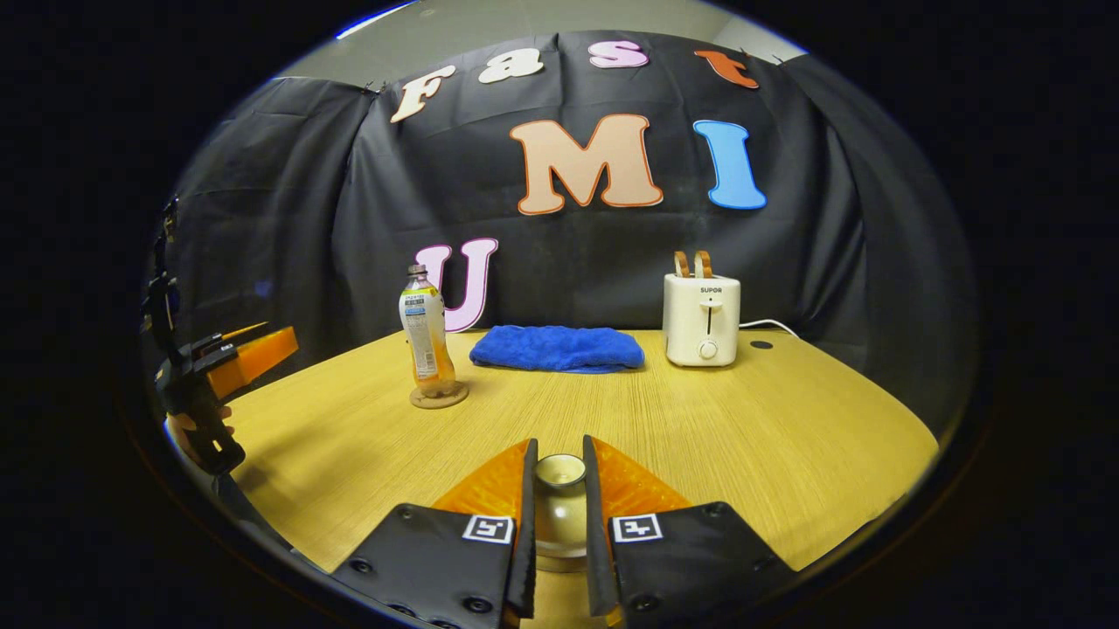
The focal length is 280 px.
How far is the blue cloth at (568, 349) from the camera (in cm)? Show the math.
Actual size ≈ 32.6 cm
Edges: (475, 346), (643, 352)
Size in pixels = √((643 − 475)² + (352 − 346)²) = 168 px
Depth = focal length × actual size / size in pixels = 280 × 32.6 / 168 = 54.3 cm
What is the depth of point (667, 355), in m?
0.504
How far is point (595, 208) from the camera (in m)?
0.658
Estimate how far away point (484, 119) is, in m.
0.614
